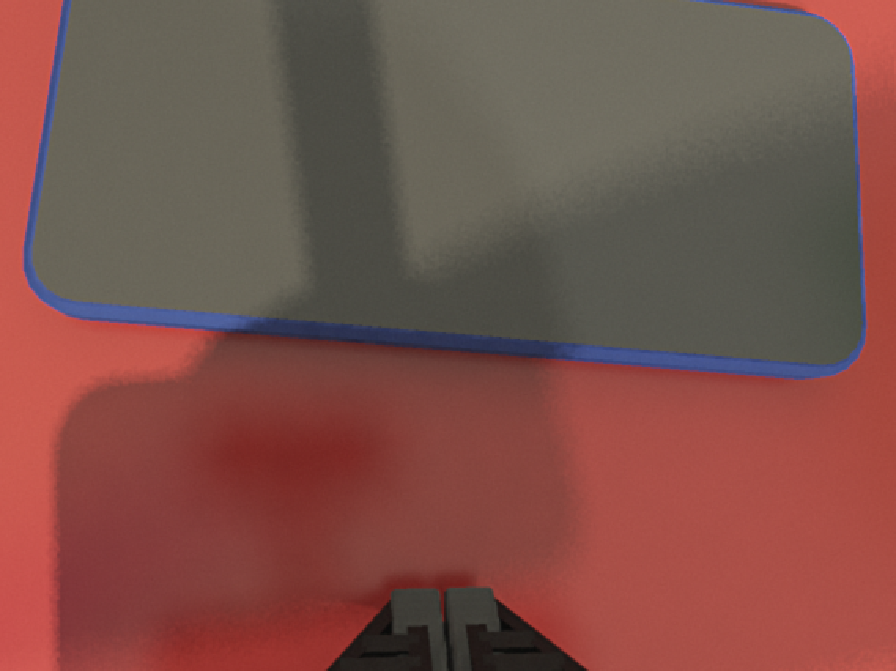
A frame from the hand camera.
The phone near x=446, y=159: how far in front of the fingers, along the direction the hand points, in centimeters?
4 centimeters.
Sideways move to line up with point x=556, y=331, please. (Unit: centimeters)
Right 2 centimeters.
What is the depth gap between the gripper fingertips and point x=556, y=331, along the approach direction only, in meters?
0.02 meters.
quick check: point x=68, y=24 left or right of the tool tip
Left.
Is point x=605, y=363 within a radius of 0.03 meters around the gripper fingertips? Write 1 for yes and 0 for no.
0
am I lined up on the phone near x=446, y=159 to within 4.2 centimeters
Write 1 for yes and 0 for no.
0
